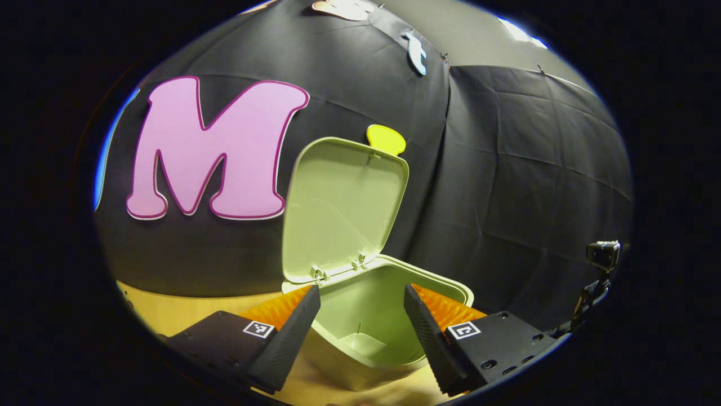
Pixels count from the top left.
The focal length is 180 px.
**Question:** Tell me the distance from the viewpoint to the point at (488, 277).
**Answer:** 63 cm, roughly.

**Question:** Is the point at (415, 97) further away from the camera than the point at (324, 276)? Write 1 for yes and 0 for no.
**Answer:** 1

**Question:** Need the farther of the point at (424, 224) and the point at (378, 200) from the camera.
**Answer:** The point at (424, 224) is the farther one.

**Question:** is the point at (256, 170) closer than 40 cm to the camera
Write 1 for yes and 0 for no.
**Answer:** 1

**Question:** i need the depth for the point at (210, 206)
**Answer:** Roughly 25 cm.

